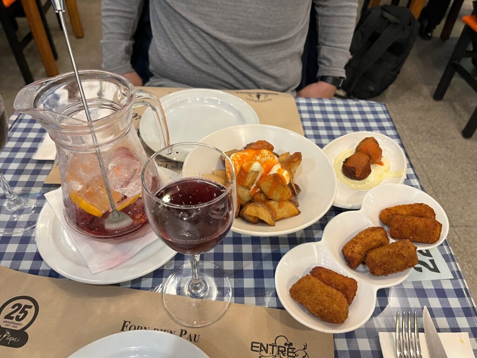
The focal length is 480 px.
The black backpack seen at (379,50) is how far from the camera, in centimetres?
139.0 cm from the camera.

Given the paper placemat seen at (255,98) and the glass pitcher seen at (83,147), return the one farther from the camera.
The paper placemat is the farther one.

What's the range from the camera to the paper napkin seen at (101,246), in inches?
That's 21.0 in.

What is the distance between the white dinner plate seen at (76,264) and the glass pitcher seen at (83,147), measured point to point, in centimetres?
I get 13.4 cm.

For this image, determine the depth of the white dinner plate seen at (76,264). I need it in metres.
0.527 m from the camera.

